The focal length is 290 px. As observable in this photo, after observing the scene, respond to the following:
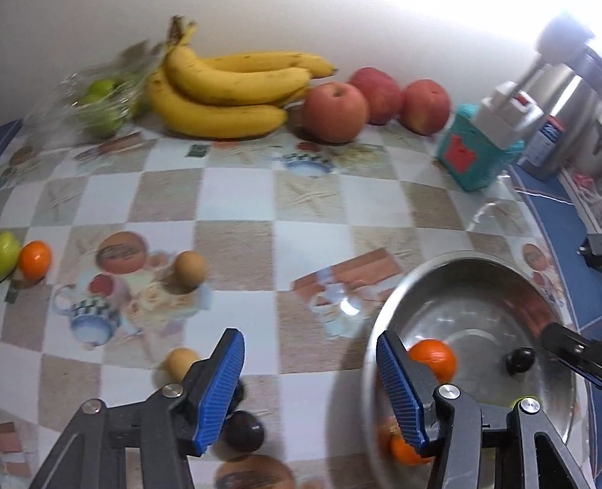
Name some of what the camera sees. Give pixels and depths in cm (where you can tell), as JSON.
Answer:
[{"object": "green fruit", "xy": [3, 249]}, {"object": "dark plum", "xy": [245, 431], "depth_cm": 14.3}, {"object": "small brown fruit", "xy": [180, 363], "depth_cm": 15.6}, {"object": "bowl", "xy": [468, 256], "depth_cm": 21.5}]

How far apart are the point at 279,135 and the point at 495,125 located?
0.233 meters

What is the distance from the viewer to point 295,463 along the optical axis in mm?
150

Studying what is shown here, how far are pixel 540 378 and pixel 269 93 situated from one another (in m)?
0.402

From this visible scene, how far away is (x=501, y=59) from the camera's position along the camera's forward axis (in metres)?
0.335

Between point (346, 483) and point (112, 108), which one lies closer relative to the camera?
point (346, 483)

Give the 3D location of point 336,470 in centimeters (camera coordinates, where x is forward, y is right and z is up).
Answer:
(14.9, 2.3, -15.0)

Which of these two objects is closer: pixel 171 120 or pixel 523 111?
pixel 523 111

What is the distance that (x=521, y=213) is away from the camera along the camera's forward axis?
313mm

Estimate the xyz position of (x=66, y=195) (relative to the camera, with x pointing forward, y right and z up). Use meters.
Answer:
(0.230, -0.248, 0.055)

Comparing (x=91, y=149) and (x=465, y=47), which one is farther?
(x=465, y=47)

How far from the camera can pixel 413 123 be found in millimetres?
347

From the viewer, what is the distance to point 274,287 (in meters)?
0.214

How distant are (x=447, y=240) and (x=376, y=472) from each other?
8.58 inches

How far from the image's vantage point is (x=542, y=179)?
382 mm

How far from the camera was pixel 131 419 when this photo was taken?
6.1 centimetres

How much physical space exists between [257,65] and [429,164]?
237 millimetres

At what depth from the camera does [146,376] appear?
16.6 cm
